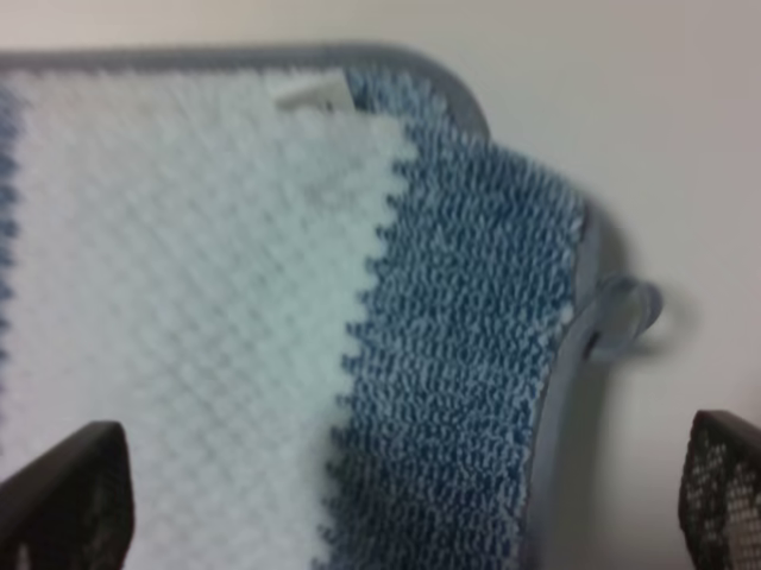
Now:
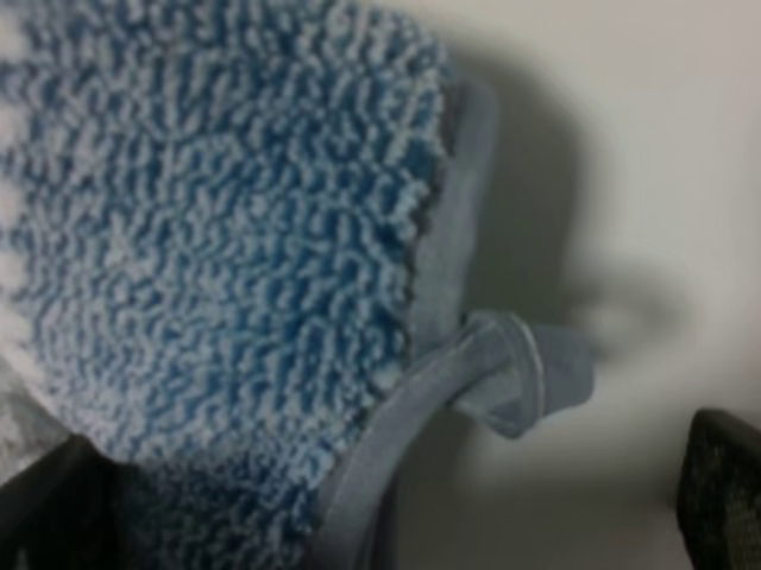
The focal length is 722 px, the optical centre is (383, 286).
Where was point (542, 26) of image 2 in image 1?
[625, 161]
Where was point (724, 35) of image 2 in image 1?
[716, 169]
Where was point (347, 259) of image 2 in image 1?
[549, 249]
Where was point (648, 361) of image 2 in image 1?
[684, 343]
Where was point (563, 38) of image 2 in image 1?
[635, 167]
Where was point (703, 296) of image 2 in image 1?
[713, 305]
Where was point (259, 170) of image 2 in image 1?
[510, 208]
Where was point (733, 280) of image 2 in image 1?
[729, 297]
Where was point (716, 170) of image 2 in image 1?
[716, 236]
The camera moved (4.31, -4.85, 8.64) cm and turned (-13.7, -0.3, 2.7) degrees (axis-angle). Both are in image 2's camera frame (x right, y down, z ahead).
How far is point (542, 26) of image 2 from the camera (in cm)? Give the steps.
In image 1: (625, 161)
Lens distortion: small
With the camera's turn undone = (625, 161) rotated by (13.7, 0.3, -2.7) degrees = (637, -41)
Shift in x = 637 - 542 = 95 px
Pixels from centre = 637 - 383 = 254 px
Depth = (focal length * move right - pixels from centre * move ahead) / shift = (722 * 4.31 - 254 * 8.64) / 95 = (3111.82 - 2194.56) / 95 = 917.26 / 95 = 9.7 cm
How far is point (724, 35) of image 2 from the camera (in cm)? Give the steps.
In image 1: (716, 169)
Lens distortion: small
With the camera's turn undone = (716, 169) rotated by (13.7, 0.3, -2.7) degrees = (735, -37)
Shift in y = -37 - 35 = -72 px
Pixels from centre = -37 - 286 = -323 px
Depth = (focal length * move down - pixels from centre * move ahead) / shift = (722 * (-4.85) - (-323) * 8.64) / (-72) = (-3501.7 - (-2790.72)) / (-72) = -710.98 / (-72) = 9.9 cm
